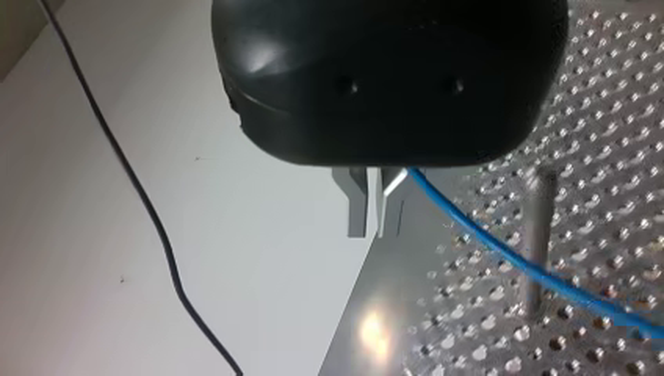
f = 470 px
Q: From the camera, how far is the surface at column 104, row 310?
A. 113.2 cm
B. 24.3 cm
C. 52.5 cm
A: A
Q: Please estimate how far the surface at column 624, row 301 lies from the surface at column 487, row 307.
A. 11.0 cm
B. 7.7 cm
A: B
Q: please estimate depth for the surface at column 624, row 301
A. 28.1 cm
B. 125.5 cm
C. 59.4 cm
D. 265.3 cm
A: A
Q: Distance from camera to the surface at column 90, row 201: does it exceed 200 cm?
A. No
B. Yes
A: A
